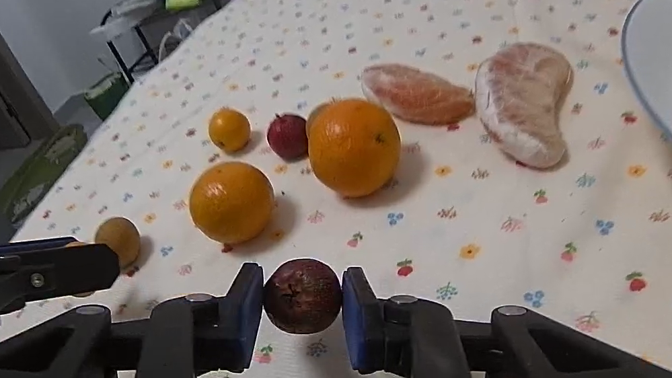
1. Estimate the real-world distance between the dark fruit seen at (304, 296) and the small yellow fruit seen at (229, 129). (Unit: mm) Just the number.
181
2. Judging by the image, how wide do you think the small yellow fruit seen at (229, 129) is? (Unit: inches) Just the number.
1.0
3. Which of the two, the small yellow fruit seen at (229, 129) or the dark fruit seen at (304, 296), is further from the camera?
small yellow fruit
